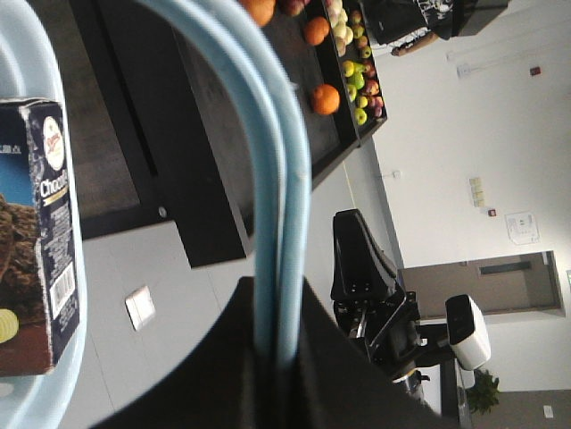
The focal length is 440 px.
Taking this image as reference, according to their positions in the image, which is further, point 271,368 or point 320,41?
point 320,41

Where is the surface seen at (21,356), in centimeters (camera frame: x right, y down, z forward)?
(-11.6, 7.3, 20.3)

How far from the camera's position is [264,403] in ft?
0.299

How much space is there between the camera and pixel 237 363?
0.075 meters

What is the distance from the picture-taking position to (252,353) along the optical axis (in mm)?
80

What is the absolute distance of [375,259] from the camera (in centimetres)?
38.7

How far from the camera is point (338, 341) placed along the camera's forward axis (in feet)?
0.264

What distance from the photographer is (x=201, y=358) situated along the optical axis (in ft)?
0.254

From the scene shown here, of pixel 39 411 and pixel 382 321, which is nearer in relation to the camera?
pixel 39 411

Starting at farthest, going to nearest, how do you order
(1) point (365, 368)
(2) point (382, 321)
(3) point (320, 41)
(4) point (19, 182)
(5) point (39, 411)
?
1. (3) point (320, 41)
2. (2) point (382, 321)
3. (5) point (39, 411)
4. (4) point (19, 182)
5. (1) point (365, 368)

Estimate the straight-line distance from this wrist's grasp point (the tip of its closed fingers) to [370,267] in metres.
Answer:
0.279

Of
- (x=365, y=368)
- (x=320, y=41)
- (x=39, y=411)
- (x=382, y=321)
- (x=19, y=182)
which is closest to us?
(x=365, y=368)

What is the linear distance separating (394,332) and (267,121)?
341 mm

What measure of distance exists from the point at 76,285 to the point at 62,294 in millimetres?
19

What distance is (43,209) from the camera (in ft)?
0.647

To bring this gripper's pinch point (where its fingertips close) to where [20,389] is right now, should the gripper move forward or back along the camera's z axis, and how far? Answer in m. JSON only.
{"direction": "forward", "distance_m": 0.100}

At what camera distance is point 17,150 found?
186mm

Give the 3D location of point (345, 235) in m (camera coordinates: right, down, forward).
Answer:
(0.062, 0.035, 0.390)

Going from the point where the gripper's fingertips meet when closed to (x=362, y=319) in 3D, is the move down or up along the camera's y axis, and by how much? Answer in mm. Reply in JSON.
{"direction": "down", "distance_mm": 74}

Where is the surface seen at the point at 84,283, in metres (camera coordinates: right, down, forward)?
(-0.110, 0.051, 0.254)

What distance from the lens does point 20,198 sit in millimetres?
191

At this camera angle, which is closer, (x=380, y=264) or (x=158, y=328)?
(x=380, y=264)

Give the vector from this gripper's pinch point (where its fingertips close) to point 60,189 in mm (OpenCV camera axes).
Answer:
(-105, -33, 93)

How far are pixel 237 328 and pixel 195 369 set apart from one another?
0.015 metres

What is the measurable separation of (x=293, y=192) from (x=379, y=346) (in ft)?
1.075

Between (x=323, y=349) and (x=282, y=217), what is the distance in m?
0.026
